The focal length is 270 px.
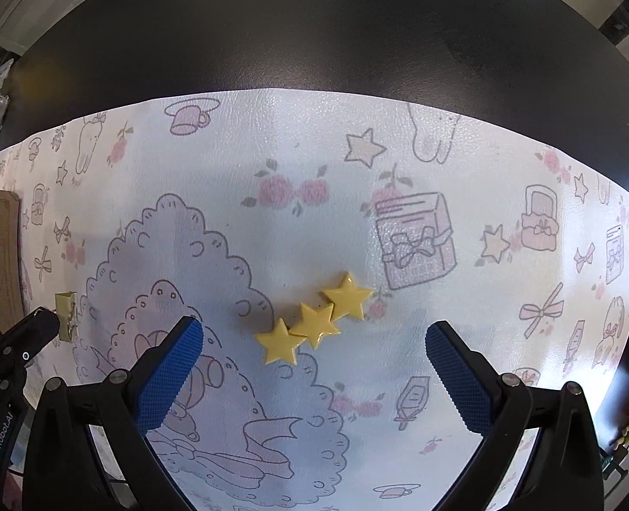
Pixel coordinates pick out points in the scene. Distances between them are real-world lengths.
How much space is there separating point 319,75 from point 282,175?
0.050 m

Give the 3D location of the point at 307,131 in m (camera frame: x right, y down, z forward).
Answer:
(-0.003, -0.051, 0.102)

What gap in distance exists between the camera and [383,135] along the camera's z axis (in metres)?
0.100

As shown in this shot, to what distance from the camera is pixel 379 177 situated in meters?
0.102

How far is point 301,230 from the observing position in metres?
0.106

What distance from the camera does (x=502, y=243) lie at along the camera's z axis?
100mm

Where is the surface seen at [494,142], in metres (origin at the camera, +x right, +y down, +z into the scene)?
(0.083, -0.051, 0.095)

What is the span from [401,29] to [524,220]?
111mm

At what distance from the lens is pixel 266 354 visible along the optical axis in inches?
4.40

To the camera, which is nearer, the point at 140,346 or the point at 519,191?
the point at 519,191

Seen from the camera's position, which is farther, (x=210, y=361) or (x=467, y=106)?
(x=210, y=361)

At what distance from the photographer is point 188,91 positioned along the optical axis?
0.104 meters

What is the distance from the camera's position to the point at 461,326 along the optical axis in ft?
0.344

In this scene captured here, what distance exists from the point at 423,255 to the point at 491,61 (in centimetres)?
11.3

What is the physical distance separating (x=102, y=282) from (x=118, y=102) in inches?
4.21

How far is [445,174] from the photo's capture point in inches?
3.91

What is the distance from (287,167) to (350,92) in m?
0.043

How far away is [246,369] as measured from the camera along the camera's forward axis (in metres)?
0.115

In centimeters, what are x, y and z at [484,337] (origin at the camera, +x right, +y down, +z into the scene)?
(8.0, 4.0, 10.4)
